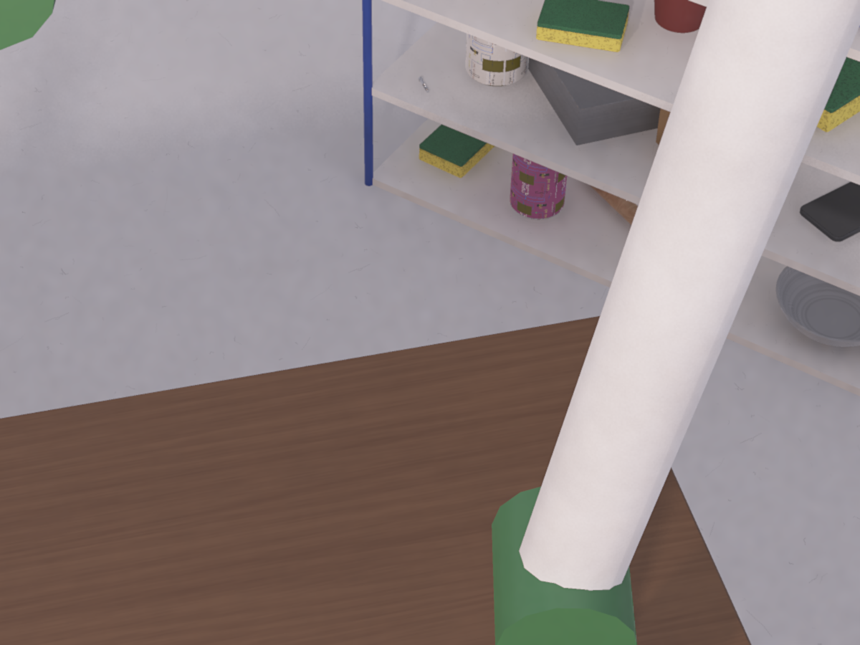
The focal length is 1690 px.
Checking the spot at (535, 526) against the spot at (680, 282), the one with less depth is the spot at (680, 282).
The extra depth of the spot at (343, 133) over the spot at (845, 223) is thirty-eight centimetres.
Seen from the camera, the spot at (519, 242) lies at a depth of two hundred twenty-three centimetres.
The depth of the spot at (689, 37) is two hundred three centimetres.
